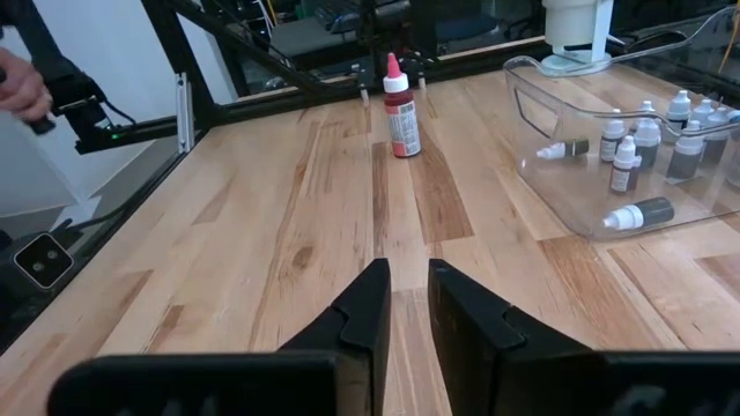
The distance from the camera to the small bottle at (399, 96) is 17 inches.
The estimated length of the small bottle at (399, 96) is 5 inches.
